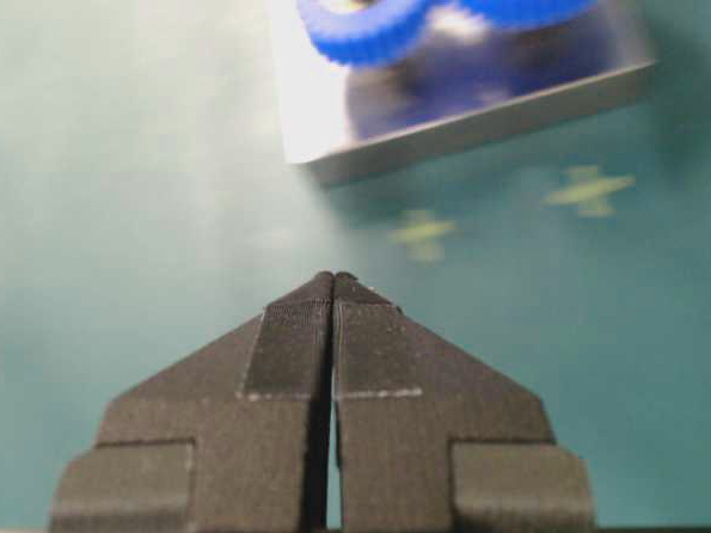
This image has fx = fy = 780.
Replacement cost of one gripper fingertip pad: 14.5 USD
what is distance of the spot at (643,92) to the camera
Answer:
0.344 m.
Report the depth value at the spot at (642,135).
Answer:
0.335 m.
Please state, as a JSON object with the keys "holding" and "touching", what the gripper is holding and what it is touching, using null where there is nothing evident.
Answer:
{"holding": null, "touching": null}
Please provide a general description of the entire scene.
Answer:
A dark, ridged two-jaw gripper extends from the bottom of the frame over a teal-green surface. Beyond its tips are two yellow cross-shaped marks, and at the top a pale, shallow box-like object carries blue round parts with toothed edges. The background is noticeably blurred, whereas the gripper is in sharper focus.
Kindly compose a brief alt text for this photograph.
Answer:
A dark robotic gripper points towards a pale box-like object with blue toothed parts on a teal-green surface.
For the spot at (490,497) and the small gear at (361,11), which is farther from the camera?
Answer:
The small gear at (361,11).
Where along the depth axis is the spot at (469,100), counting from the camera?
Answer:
0.335 m.
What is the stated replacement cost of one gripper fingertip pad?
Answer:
The stated replacement cost of one gripper fingertip pad is 14.5 USD.
